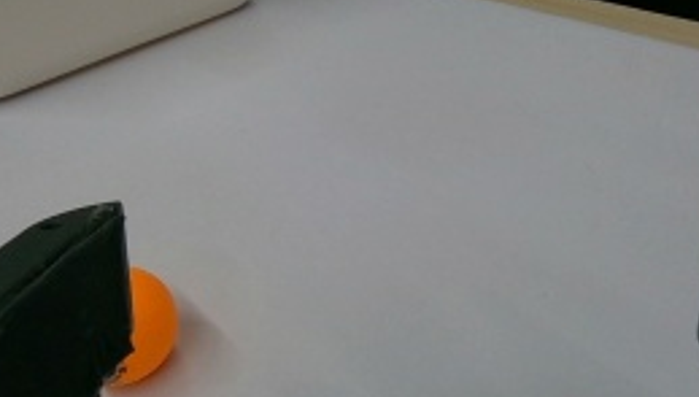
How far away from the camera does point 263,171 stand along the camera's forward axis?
0.981 ft

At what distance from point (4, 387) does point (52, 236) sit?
0.072ft

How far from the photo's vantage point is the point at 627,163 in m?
0.28

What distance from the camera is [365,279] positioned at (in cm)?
23.5

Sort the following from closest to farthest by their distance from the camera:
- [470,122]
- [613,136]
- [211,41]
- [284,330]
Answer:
[284,330] → [613,136] → [470,122] → [211,41]

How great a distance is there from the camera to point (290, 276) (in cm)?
24.0

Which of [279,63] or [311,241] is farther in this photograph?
[279,63]

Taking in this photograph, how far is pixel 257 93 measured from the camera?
0.36 m

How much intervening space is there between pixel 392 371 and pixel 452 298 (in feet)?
0.13

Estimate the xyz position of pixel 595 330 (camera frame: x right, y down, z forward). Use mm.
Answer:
(86, 46, 206)

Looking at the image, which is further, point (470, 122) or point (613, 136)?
point (470, 122)

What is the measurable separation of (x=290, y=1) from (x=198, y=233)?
278 millimetres

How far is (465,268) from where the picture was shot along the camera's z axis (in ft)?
0.77

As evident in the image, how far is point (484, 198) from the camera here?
26.5 cm

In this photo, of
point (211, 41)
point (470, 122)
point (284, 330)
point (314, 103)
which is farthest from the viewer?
point (211, 41)

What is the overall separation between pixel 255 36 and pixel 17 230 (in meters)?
0.22

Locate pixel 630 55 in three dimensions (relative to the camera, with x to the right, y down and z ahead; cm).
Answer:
(17.3, -8.8, 35.5)

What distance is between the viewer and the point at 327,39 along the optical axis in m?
0.42

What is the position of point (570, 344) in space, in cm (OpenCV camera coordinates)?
(7.6, 5.0, 20.2)

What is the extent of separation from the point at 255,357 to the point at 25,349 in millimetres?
150

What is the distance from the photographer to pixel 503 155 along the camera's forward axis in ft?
0.95

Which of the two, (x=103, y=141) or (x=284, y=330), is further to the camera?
(x=103, y=141)

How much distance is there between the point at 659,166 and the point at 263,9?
12.73 inches
